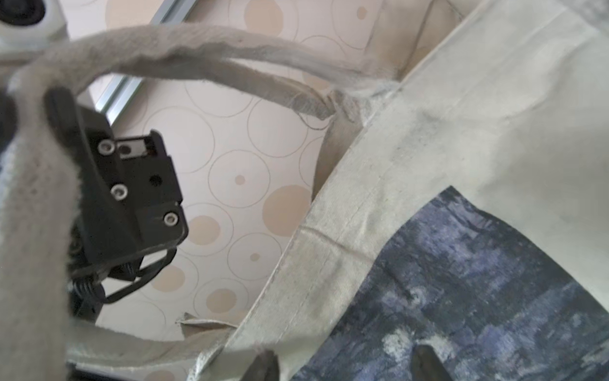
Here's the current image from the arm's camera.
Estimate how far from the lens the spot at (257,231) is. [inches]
approximately 25.2 inches
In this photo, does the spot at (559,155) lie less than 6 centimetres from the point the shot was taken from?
no
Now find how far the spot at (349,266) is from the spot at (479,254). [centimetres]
approximately 7.7 centimetres
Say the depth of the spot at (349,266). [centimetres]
approximately 20.5 centimetres
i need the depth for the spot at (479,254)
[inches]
approximately 6.6 inches
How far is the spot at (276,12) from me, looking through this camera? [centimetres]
approximately 49.6 centimetres
